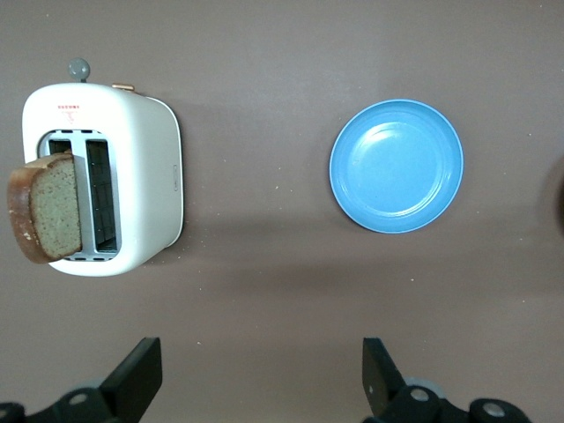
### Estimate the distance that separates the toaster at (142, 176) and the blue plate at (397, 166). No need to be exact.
36 centimeters

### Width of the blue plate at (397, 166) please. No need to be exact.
20 centimeters

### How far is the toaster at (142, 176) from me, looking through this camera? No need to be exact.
39 centimeters

